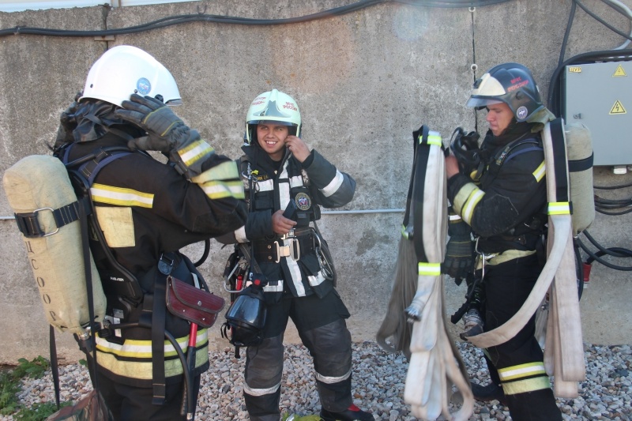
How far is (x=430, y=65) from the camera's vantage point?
13.5 ft

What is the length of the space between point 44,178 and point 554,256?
228cm

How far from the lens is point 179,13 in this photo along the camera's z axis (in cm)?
411

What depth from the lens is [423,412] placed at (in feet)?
7.88

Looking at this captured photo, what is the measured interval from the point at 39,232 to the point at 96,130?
0.47 metres

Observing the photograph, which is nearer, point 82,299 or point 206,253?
point 82,299

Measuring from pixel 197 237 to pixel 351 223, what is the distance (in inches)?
93.2

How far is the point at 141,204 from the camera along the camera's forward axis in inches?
76.2

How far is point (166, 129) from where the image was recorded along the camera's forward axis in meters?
1.91

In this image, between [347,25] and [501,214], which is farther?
[347,25]

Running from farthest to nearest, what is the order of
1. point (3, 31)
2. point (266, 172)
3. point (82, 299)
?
point (3, 31), point (266, 172), point (82, 299)

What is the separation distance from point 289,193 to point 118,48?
3.94ft

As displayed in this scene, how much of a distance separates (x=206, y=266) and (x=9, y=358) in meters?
2.00

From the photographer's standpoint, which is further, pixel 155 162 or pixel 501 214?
pixel 501 214

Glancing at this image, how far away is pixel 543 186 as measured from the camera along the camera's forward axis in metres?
2.50

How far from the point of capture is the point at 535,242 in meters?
2.62

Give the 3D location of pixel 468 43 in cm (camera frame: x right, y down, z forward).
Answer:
(125, -137, 405)

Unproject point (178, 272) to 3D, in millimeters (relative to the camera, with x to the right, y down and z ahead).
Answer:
(-638, 289, 2287)

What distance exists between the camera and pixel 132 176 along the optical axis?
75.2 inches

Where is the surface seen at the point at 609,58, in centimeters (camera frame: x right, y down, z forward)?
(230, -119, 387)

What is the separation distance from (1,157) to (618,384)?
5291 mm

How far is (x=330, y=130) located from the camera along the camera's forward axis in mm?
4227

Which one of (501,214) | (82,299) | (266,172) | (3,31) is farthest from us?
(3,31)
